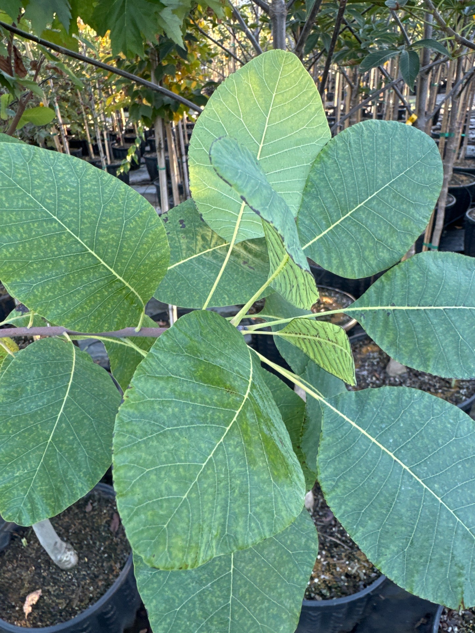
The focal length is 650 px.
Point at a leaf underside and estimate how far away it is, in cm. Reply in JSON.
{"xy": [265, 131], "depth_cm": 37.8}
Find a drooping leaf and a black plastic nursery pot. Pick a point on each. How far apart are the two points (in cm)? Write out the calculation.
Drooping leaf: pixel (202, 449), depth: about 30.9 cm
Black plastic nursery pot: pixel (343, 281), depth: about 118.2 cm
Gap across the image: about 24.4 cm
Depth gap = 118.2 - 30.9 = 87.3 cm
Straight-line distance = sqrt(gap across the image^2 + depth gap^2) = sqrt(24.4^2 + 87.3^2) = 90.6 cm
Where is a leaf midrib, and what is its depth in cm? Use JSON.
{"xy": [55, 423], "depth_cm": 36.7}
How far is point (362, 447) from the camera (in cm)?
35.9
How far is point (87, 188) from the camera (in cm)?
33.8
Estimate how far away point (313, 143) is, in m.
0.38
